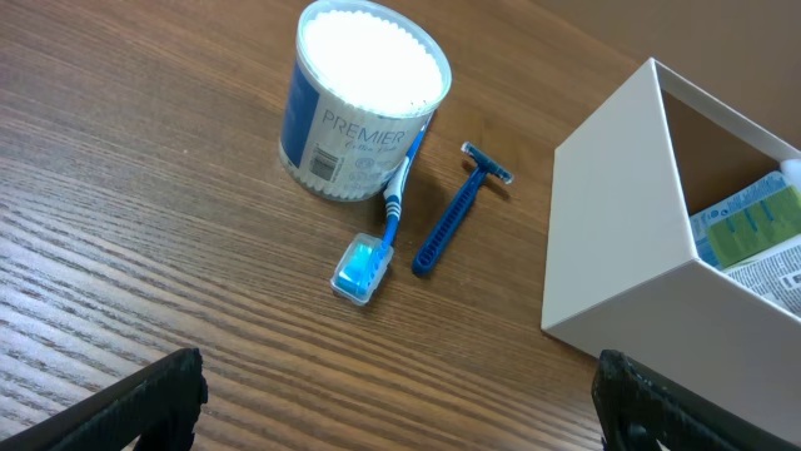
1. left/right + up/down from the gripper's centerline to the box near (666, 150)
Roughly 14.4 centimetres right and 1.3 centimetres up.
2. From the fingertips, how far forward (along the gripper axis) is the box?
14.5 centimetres forward.
